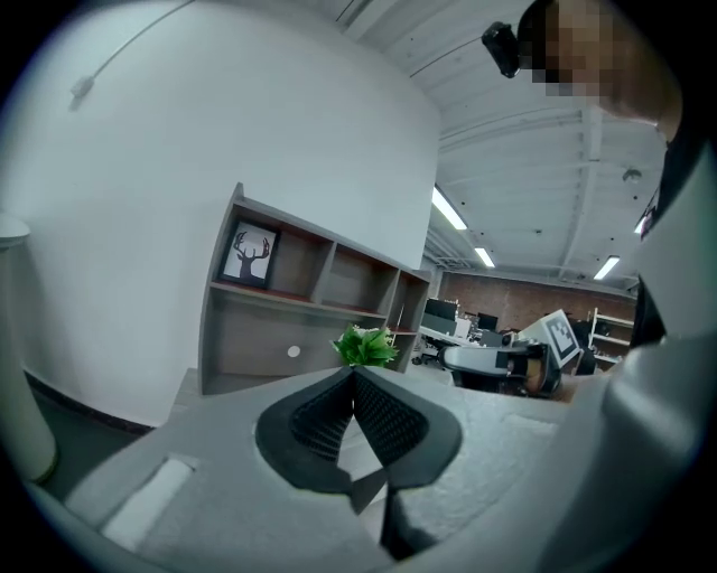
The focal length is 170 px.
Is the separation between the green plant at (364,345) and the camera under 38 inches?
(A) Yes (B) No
A
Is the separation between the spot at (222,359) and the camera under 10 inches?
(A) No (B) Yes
A
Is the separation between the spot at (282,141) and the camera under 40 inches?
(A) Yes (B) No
A
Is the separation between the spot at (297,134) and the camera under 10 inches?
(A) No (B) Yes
A
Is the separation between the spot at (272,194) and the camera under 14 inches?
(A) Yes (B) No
B
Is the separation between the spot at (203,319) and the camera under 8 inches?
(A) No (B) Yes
A
